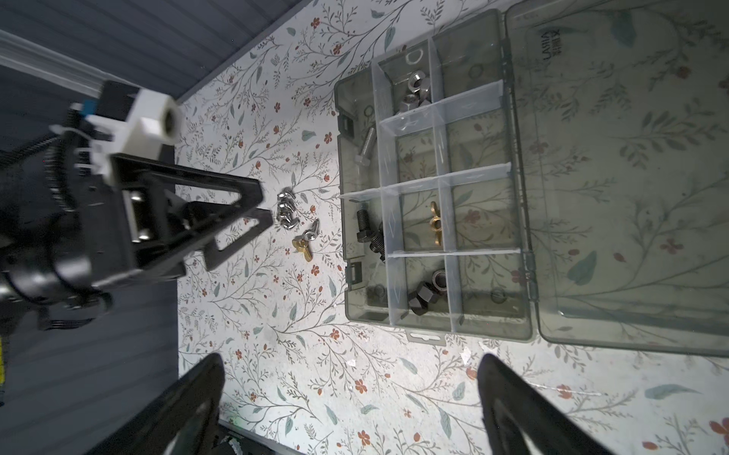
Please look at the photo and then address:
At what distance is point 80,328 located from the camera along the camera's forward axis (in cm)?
55.4

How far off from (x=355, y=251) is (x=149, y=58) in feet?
2.156

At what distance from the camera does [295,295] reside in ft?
1.420

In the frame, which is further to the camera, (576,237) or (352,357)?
(352,357)

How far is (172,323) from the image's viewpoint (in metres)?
0.698

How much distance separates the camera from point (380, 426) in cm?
34.2

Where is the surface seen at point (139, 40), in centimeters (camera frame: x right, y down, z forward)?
(-44.8, -35.9, 53.8)

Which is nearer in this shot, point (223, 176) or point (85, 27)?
point (223, 176)

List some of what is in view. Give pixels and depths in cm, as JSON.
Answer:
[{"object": "organiser box", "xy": [491, 314], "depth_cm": 27.9}, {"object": "loose brass wing nut", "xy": [301, 250], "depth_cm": 41.5}, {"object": "dividers", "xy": [440, 138], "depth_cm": 28.3}, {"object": "table", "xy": [275, 374], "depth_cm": 44.9}]

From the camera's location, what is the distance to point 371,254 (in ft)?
1.179

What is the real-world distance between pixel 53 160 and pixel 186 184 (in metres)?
0.091

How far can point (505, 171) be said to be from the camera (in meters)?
0.248

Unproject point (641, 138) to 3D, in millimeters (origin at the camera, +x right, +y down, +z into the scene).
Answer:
(254, -68, 224)

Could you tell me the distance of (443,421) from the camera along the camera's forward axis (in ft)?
0.989

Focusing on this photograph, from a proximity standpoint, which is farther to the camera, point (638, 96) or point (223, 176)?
point (638, 96)

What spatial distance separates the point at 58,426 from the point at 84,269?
2.144 feet

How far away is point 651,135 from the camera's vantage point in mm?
221

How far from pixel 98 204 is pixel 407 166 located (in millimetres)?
296
